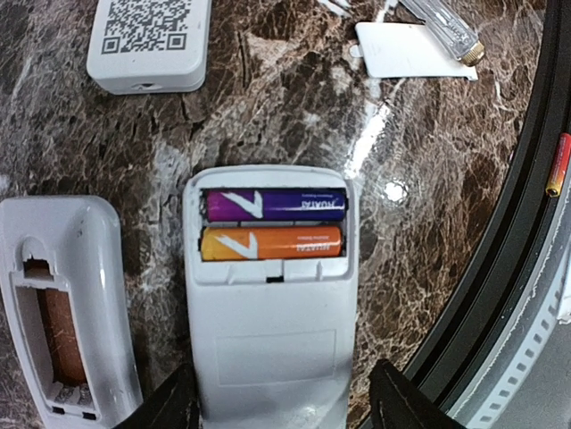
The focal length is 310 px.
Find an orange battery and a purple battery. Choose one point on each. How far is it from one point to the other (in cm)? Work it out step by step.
Orange battery: pixel (294, 241), depth ≈ 9.1 cm
Purple battery: pixel (228, 205), depth ≈ 8.8 cm
Offset across the image ≈ 2.2 cm
Depth offset = 9.1 - 8.8 = 0.3 cm
Total distance = √(offset across the image² + depth offset²) = √(2.2² + 0.3²) = 2.2 cm
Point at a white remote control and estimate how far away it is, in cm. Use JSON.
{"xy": [149, 44], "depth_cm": 7.1}
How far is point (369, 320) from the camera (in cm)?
11.7
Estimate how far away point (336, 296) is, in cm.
9.3
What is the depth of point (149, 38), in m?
0.071
